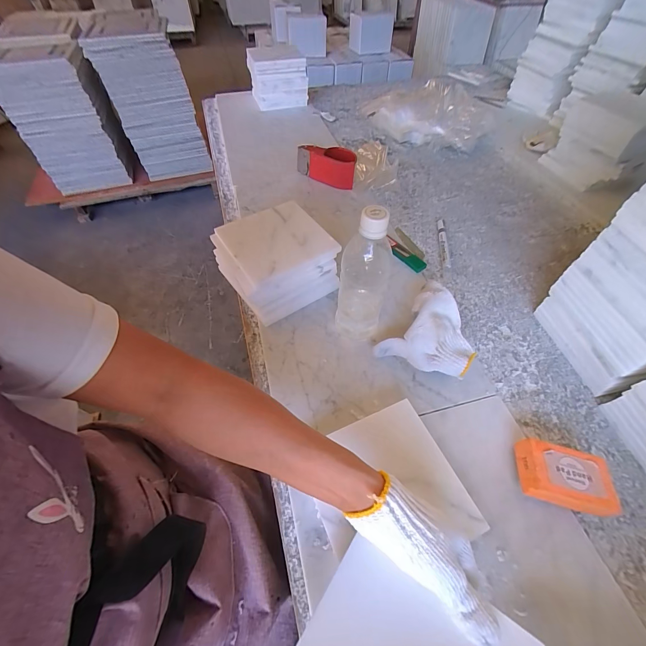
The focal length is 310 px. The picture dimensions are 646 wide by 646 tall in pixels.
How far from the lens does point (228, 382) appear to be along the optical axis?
0.896 ft

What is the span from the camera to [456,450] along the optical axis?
1.290 ft

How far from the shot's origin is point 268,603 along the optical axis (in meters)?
0.338

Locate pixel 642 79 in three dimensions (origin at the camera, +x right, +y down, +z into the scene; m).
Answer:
(0.768, -0.585, 0.750)

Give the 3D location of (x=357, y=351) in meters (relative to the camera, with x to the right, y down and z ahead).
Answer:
(0.052, 0.043, 0.472)

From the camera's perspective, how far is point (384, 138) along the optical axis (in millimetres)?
891

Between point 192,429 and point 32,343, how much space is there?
12.5 centimetres

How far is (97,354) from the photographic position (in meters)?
0.213

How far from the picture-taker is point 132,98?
157.4 cm

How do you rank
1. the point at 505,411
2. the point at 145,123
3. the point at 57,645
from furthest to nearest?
1. the point at 145,123
2. the point at 505,411
3. the point at 57,645

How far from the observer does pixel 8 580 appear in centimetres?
16.7

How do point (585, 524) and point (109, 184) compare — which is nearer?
point (585, 524)

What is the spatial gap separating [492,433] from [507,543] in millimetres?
117

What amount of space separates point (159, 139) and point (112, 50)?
0.440m

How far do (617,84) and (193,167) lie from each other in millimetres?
1987

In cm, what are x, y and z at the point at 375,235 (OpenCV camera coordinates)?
(5.6, -9.4, 33.5)

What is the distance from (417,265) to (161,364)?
0.463 metres

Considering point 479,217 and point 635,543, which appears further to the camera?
point 479,217

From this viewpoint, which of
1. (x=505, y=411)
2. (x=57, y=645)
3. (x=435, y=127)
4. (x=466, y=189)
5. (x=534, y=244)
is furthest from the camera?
(x=435, y=127)

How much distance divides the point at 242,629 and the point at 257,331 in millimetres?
362

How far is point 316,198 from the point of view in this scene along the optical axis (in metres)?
0.705

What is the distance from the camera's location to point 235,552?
377 mm

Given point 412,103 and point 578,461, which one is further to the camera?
point 412,103
